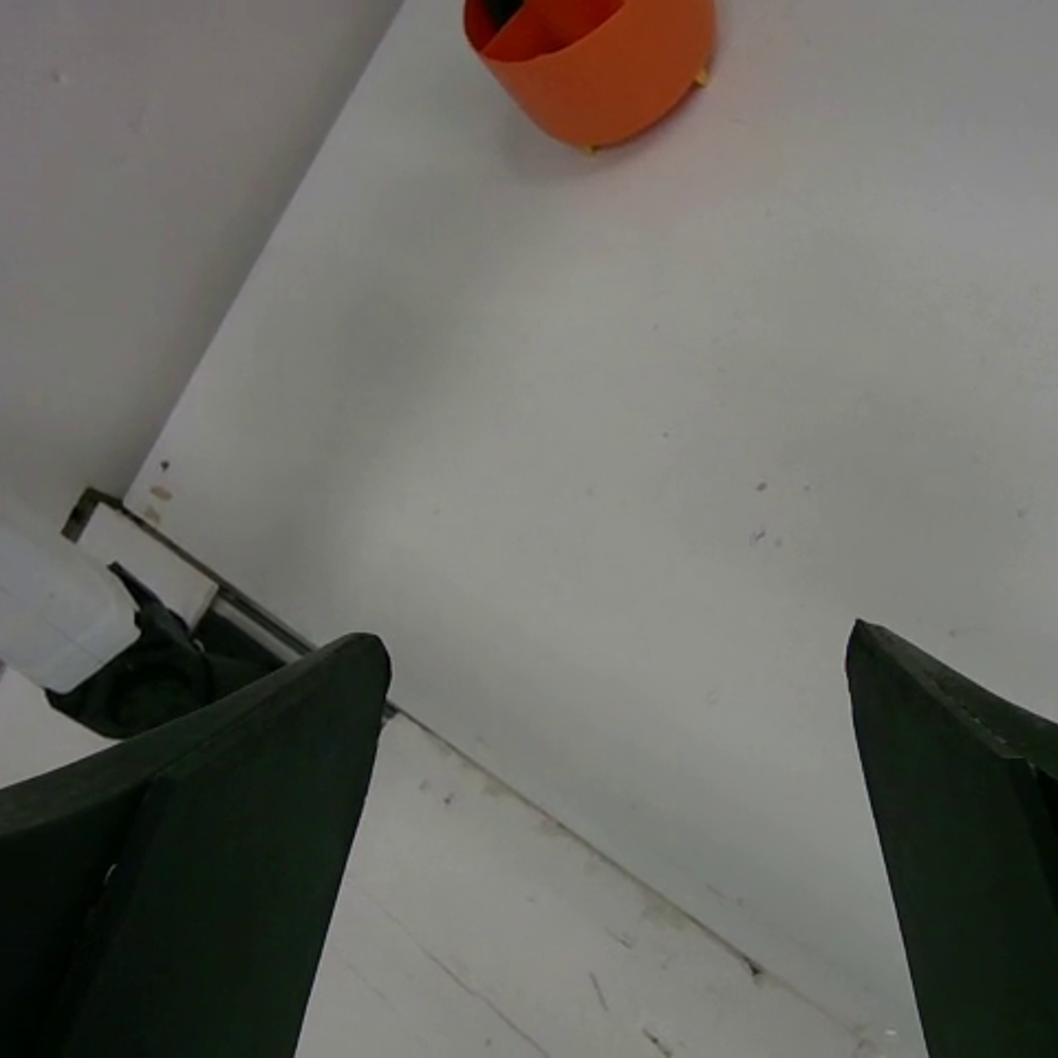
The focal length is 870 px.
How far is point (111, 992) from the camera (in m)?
0.073
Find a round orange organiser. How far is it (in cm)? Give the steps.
Position in the image: (594, 67)
Edges: (494, 74), (706, 74)
Apparent size = 706 - 494 = 212 px
True size ≈ 13.3 cm
Distance from the camera = focal length · true size / apparent size = 870 · 13.3 / 212 = 54.6 cm
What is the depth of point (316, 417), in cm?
64.5
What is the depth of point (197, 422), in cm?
71.3
